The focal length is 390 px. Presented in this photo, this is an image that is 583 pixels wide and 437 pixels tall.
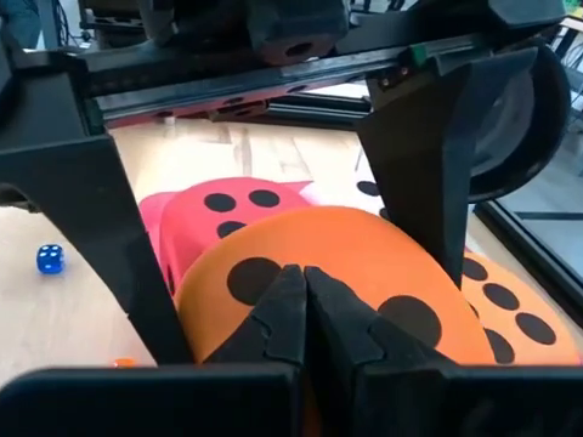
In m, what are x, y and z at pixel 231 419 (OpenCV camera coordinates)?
(-0.006, 0.019, 0.036)

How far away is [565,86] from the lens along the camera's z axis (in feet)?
0.818

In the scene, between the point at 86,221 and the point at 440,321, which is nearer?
the point at 86,221

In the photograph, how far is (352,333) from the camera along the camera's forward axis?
69 millimetres

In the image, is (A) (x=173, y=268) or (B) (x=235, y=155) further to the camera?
(B) (x=235, y=155)

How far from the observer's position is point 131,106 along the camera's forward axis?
9.8 cm

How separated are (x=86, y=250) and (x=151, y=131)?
366 mm

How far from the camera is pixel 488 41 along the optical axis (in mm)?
119

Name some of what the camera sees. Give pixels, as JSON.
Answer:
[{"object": "red die", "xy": [236, 206]}]

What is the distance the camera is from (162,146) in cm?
40.3

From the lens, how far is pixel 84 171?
0.277 feet

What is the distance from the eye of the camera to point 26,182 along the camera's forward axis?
8.1 cm

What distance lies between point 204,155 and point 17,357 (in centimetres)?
25.2

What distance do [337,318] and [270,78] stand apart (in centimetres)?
6.9

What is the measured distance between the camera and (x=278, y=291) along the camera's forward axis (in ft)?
0.287

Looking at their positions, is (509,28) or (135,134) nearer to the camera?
(509,28)

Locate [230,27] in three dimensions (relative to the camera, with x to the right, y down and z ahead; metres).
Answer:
(-0.015, -0.046, 0.095)
